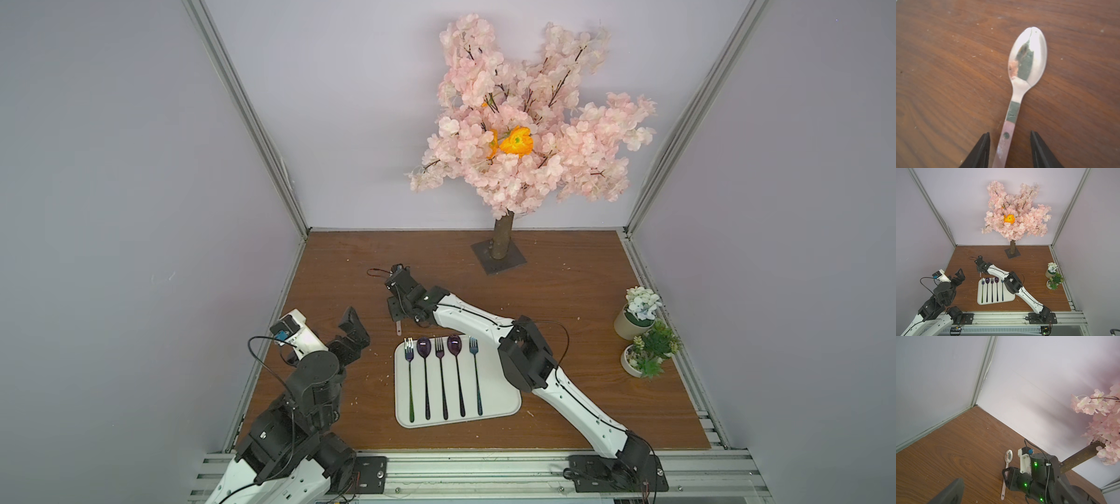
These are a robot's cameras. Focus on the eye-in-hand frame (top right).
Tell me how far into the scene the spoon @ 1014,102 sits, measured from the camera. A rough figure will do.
The depth is 4 inches.
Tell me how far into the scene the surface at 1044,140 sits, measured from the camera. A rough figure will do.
The depth is 4 inches.
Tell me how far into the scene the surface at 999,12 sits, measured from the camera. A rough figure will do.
The depth is 6 inches.
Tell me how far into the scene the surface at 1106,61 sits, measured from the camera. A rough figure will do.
The depth is 4 inches.
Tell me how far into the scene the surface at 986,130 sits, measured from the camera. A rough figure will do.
The depth is 4 inches.
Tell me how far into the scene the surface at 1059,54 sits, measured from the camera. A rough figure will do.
The depth is 4 inches.
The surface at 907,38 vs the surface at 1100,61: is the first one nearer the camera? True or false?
false
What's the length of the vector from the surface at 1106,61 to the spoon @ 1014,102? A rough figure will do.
Looks like 4 inches.
